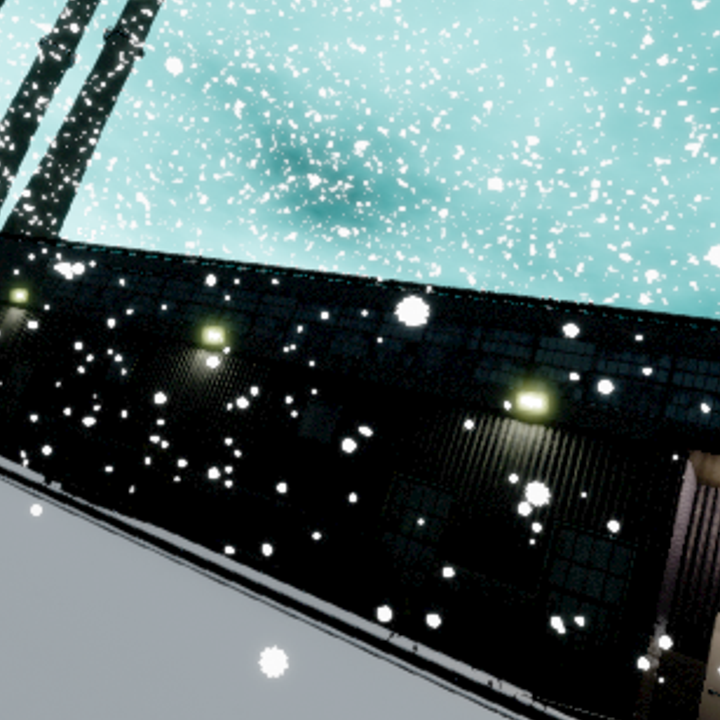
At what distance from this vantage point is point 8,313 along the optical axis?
2590cm

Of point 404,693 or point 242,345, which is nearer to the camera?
point 404,693

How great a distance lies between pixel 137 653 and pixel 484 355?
14.3m

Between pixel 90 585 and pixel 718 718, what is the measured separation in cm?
1364

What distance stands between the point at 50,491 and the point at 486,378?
10.2 meters

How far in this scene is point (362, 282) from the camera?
66.1ft

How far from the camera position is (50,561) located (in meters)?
7.29

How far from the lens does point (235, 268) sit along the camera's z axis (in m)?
22.2

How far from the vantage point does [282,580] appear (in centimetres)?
1800

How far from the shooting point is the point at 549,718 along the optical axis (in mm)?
11894

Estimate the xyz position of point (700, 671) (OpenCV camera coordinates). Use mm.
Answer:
(6196, 5844, 16398)

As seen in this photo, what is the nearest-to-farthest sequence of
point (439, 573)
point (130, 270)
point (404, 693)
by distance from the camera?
point (404, 693) → point (439, 573) → point (130, 270)

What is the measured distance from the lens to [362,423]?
1873 cm

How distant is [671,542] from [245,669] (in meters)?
11.5

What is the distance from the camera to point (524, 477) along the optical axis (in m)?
16.9

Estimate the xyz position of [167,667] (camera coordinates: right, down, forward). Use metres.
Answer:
(-1.29, 1.98, 4.89)

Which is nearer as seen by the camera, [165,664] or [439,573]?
[165,664]

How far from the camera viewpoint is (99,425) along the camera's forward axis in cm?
2203

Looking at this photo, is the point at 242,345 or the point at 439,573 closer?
the point at 439,573

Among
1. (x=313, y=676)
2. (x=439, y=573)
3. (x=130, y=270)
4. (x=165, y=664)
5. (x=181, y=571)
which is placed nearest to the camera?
(x=165, y=664)

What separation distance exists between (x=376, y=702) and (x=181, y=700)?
3676mm

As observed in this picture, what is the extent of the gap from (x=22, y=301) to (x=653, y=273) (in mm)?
24768

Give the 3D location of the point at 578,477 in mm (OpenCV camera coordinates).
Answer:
(4153, 2270, 16494)
